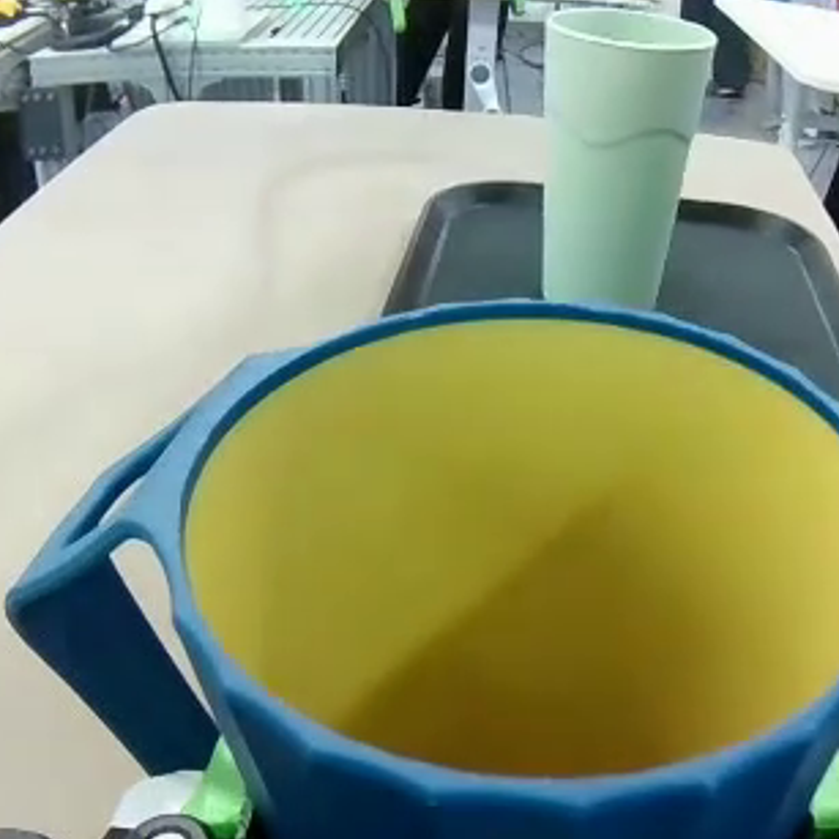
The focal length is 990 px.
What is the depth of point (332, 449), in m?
0.124
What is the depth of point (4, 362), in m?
0.481
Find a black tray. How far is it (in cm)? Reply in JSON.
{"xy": [752, 277], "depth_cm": 60.7}
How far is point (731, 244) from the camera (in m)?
0.646
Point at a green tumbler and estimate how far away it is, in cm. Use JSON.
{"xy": [624, 94], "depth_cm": 45.4}
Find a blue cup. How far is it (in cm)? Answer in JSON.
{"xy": [539, 583], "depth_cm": 14.8}
